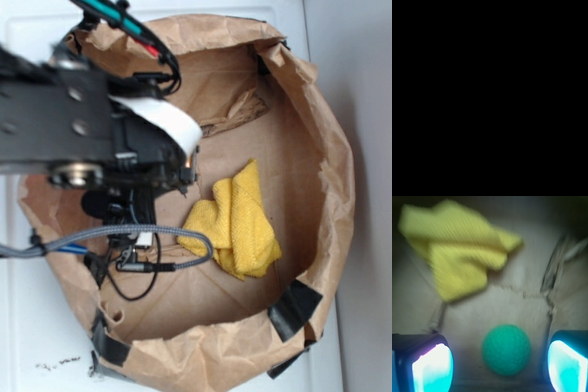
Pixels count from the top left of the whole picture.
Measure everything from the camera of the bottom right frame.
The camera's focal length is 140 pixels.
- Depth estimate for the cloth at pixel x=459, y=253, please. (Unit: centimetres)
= 9.7
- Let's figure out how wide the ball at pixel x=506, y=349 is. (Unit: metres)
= 0.037
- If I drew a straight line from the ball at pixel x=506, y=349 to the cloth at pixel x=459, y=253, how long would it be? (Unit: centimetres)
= 7.8
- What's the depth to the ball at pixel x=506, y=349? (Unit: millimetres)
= 96
